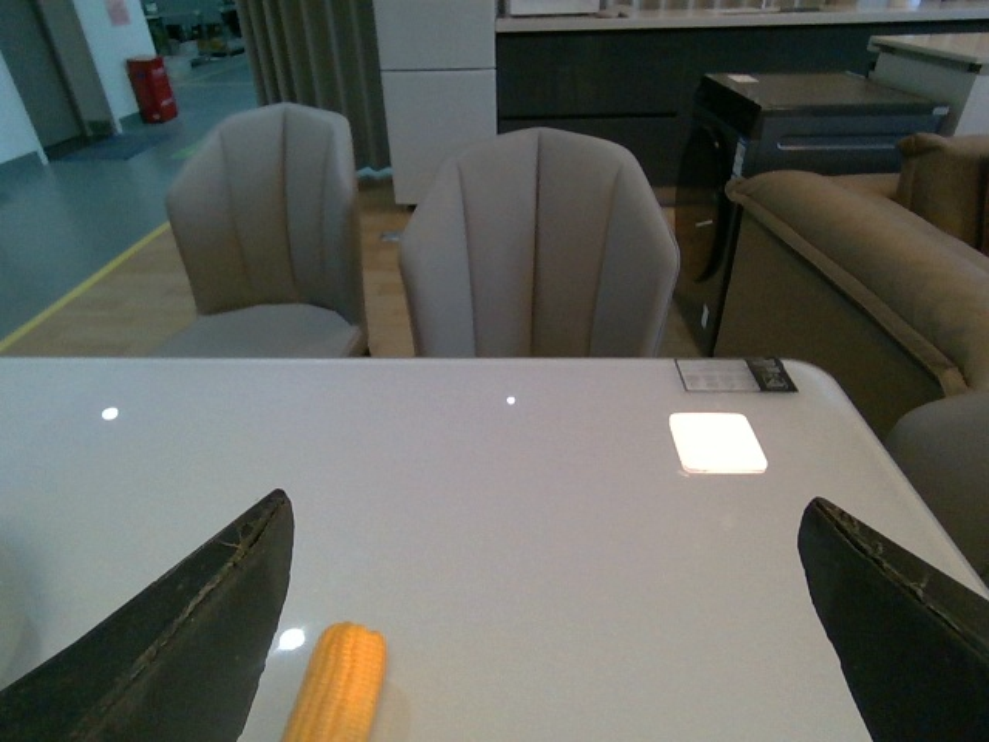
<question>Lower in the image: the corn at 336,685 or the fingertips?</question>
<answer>the corn at 336,685</answer>
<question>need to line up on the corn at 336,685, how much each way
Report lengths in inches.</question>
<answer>4.2 left, then 11.2 down</answer>
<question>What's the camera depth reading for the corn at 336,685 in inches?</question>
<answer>14.9</answer>
